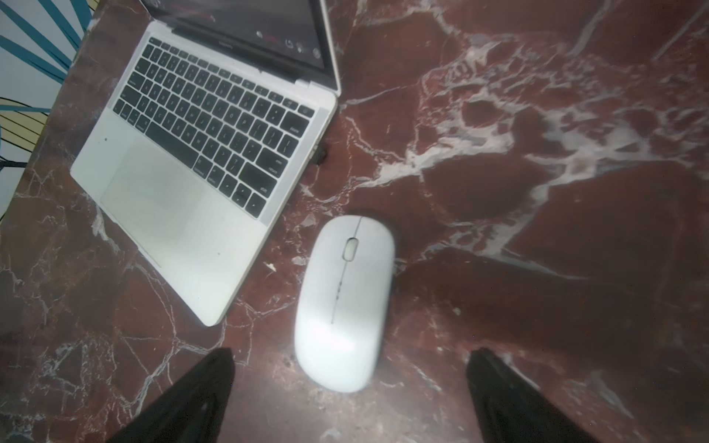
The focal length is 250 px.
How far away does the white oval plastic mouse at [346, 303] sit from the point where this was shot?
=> 16 centimetres.
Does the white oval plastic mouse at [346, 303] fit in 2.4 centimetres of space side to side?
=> Nope.
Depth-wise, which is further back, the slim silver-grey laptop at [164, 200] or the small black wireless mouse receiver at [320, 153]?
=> The slim silver-grey laptop.
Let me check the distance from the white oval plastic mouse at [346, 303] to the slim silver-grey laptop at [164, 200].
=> 22 centimetres.
